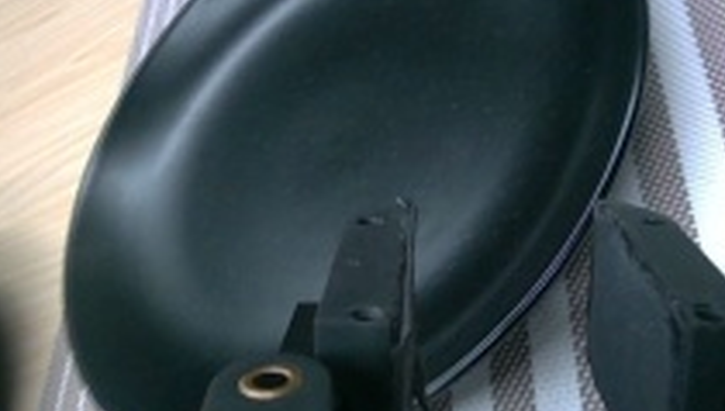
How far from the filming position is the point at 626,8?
18.7 cm

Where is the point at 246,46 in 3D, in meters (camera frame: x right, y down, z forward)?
(-0.045, -0.063, 0.304)

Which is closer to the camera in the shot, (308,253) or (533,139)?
(533,139)

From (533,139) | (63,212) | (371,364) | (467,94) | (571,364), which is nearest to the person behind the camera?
(371,364)

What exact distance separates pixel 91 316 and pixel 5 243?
137 mm

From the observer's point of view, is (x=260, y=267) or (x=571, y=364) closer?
(x=571, y=364)

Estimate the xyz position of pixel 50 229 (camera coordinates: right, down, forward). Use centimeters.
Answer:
(-13.7, 1.1, 34.6)

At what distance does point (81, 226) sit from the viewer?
27.8 cm

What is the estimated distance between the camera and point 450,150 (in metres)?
0.225

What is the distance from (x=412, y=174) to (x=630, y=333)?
0.150m

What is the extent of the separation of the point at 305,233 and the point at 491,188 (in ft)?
0.216

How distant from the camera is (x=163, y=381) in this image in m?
0.230

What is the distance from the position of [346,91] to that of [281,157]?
33 mm

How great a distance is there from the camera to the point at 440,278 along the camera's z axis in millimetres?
204

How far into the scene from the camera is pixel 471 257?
201mm

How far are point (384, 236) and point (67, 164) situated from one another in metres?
0.307

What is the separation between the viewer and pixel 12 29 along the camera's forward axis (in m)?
0.492

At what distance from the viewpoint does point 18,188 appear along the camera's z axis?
38.3 cm

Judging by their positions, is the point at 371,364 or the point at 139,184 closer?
the point at 371,364

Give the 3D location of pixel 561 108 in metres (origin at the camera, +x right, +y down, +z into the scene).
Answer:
(0.055, -0.027, 0.202)

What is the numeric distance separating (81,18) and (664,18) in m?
0.340

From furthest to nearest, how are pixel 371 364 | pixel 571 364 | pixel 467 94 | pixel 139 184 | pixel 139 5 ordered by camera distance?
pixel 139 5 > pixel 139 184 > pixel 467 94 > pixel 571 364 > pixel 371 364

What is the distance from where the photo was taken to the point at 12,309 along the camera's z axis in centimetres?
33.4
